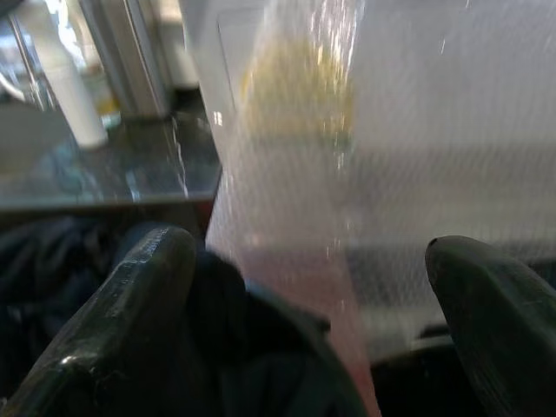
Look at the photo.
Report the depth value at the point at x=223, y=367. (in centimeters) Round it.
19 centimeters
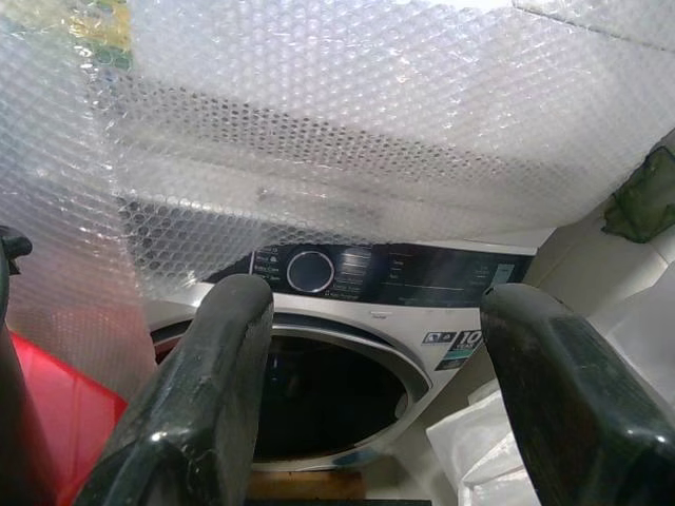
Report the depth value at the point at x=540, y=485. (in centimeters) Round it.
7 centimeters
